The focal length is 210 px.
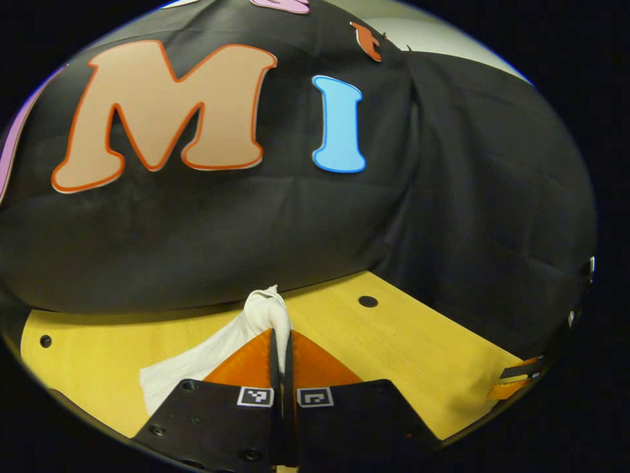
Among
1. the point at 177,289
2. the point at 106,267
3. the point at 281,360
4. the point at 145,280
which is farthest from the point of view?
the point at 177,289

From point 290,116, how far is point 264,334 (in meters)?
0.364

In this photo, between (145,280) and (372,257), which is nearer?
(145,280)

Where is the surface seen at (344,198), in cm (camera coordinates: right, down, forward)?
(6.8, -9.7, 46.9)

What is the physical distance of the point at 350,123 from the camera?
1.298 ft

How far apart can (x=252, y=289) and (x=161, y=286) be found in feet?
0.636

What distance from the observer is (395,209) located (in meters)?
0.647

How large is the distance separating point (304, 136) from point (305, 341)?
14.27 inches

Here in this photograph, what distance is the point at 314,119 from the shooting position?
0.342 meters

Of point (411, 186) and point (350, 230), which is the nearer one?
point (350, 230)

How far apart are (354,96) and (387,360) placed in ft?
2.118

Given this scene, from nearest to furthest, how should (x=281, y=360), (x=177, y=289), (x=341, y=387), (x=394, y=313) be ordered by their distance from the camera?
(x=341, y=387) → (x=281, y=360) → (x=177, y=289) → (x=394, y=313)

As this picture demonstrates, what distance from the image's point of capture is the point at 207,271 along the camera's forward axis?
0.336 m

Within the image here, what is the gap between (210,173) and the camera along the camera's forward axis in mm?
269

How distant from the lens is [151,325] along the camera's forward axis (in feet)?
0.982

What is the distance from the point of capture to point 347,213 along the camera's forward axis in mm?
496

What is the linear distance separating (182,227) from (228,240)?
8.6cm

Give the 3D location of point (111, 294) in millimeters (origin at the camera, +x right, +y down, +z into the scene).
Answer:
(-350, 117, 224)

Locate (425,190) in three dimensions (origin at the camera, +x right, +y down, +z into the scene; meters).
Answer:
(0.421, -0.194, 0.697)

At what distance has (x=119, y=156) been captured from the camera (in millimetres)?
163

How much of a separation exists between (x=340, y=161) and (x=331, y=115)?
0.374ft

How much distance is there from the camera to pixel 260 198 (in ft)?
1.117

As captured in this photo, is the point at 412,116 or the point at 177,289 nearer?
the point at 177,289
